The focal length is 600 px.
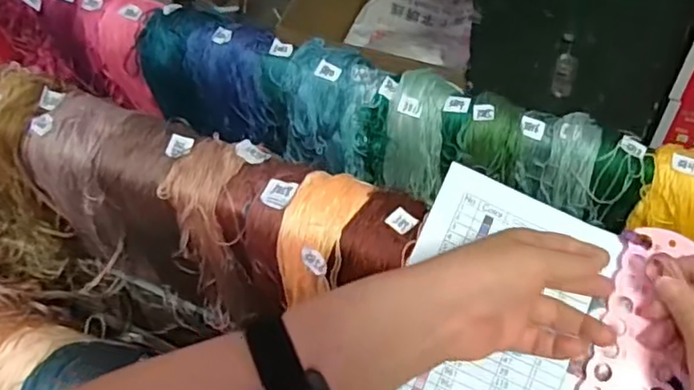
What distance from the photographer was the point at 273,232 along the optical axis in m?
0.49

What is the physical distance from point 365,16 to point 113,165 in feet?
4.31

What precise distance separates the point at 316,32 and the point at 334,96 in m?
0.94

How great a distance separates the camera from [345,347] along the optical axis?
0.32 metres

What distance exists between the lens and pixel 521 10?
1.05 meters

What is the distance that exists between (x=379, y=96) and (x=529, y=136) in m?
0.17

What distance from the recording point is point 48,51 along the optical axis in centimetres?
80.3

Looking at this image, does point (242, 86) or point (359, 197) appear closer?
point (359, 197)

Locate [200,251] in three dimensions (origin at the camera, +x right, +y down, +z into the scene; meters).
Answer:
(-0.125, 0.048, 0.558)

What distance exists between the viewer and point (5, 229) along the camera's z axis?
0.70 meters

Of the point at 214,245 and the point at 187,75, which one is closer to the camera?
the point at 214,245

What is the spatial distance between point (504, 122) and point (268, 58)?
275 millimetres

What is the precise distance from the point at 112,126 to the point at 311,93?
205mm

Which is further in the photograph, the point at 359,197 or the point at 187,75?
the point at 187,75

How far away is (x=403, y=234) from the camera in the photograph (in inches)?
18.29

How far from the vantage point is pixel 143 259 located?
0.65 metres

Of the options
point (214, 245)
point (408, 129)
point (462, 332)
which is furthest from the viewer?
point (408, 129)

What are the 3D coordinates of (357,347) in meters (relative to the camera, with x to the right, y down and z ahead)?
(0.007, 0.076, 0.318)

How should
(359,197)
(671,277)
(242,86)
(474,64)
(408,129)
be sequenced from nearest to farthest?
1. (671,277)
2. (359,197)
3. (408,129)
4. (242,86)
5. (474,64)

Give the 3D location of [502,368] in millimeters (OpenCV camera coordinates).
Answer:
(109, 120, 424)

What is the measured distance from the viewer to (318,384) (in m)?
0.32

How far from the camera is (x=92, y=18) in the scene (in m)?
0.74

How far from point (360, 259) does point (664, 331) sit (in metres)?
0.22
